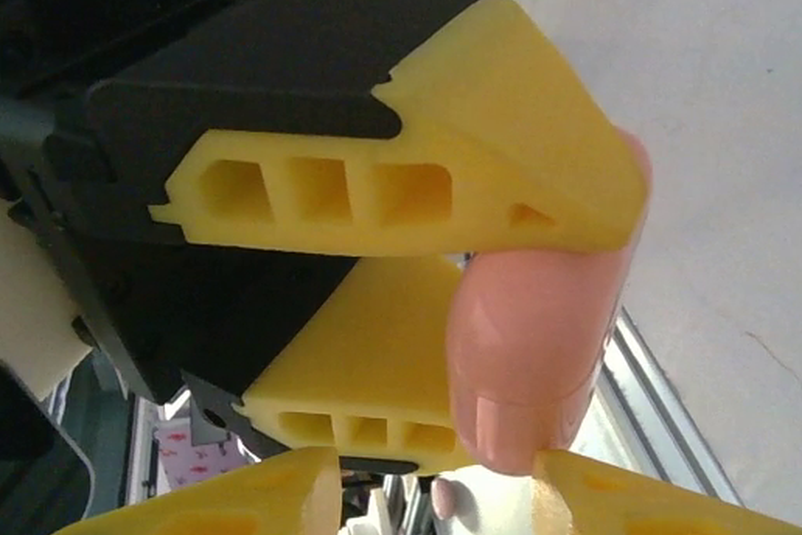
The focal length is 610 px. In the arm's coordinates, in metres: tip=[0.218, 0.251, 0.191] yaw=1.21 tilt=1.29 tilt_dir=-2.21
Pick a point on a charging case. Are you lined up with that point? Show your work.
Charging case: at (533, 350)
Going straight down, the gripper lands at: (475, 469)
Gap right in the picture ≈ 0.012 m
Gap up in the picture ≈ 0.024 m
Picture right, in the arm's axes = (cos(yaw), sin(yaw)) = (cos(1.21), sin(1.21)) = (0.353, 0.936)
Picture up, in the arm's axes = (-sin(yaw), cos(yaw)) = (-0.936, 0.353)
Move = gap right × picture right + gap up × picture up = 0.012 × (0.353, 0.936) + 0.024 × (-0.936, 0.353) = (-0.018, 0.020) m
Target = tip + move = (0.218, 0.251) + (-0.018, 0.020) = (0.200, 0.271) m
Length of the move = √((-0.018)² + 0.020²) = 0.027 m
Lined up (within 0.02 m)? 0.027 ≥ 0.02, so no
